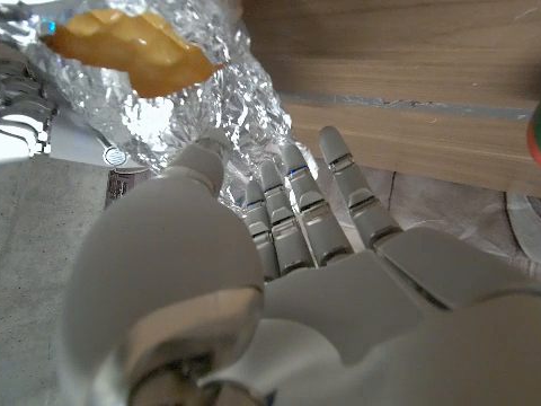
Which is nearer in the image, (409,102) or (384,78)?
(384,78)

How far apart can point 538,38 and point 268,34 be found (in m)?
0.157

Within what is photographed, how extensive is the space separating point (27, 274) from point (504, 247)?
1143 mm

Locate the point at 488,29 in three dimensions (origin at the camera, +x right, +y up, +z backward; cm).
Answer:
(11.7, 8.6, -13.9)

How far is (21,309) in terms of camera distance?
0.733 m

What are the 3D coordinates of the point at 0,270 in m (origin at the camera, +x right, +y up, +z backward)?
(-0.738, -0.169, -0.671)

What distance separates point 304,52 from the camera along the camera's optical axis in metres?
0.199

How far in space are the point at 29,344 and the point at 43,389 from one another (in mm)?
190

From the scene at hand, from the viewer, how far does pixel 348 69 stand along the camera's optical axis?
20.6 cm

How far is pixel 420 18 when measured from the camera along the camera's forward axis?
0.143m

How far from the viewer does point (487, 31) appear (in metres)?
0.140

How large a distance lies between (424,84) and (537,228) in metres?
0.372

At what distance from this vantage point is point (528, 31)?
0.438 ft

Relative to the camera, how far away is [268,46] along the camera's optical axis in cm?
20.4

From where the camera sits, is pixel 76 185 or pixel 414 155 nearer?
pixel 414 155

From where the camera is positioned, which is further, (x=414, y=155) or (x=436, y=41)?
(x=414, y=155)

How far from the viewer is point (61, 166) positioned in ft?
2.456
